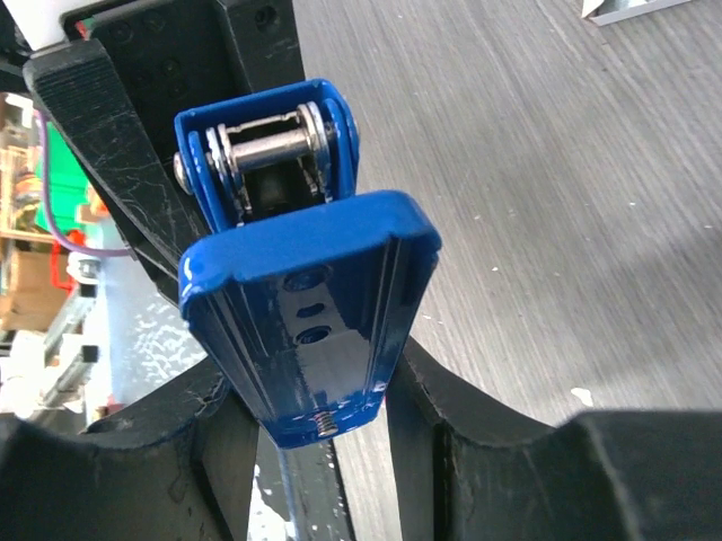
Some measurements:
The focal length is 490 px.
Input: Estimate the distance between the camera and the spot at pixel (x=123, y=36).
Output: 13.6 cm
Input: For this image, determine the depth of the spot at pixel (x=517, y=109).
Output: 29.1 cm
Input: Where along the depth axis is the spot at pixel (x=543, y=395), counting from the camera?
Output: 26.4 cm
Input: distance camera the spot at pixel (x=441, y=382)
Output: 9.7 cm
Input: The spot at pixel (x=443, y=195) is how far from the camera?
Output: 32.3 cm
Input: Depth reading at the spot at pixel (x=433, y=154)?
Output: 33.2 cm
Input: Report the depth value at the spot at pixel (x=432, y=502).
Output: 7.6 cm
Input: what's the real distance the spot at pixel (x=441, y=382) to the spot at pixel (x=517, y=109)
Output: 23.8 cm
